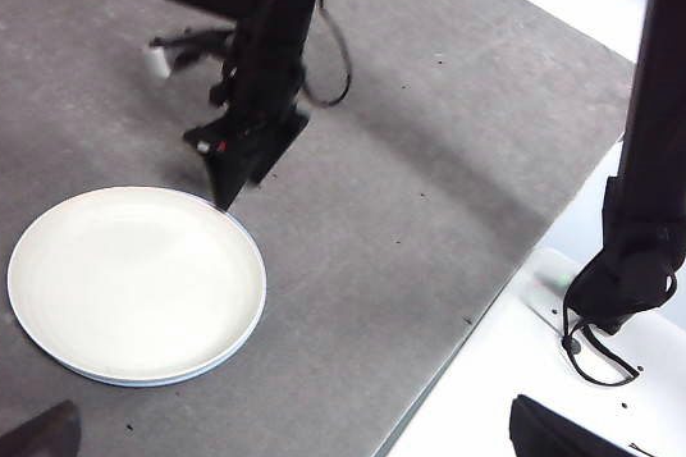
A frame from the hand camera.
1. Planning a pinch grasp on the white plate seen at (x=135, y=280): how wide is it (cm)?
21.0
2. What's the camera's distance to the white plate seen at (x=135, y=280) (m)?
0.506
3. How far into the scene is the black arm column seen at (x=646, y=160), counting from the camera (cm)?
47.6
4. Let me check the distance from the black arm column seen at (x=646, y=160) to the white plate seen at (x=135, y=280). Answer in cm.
43.8
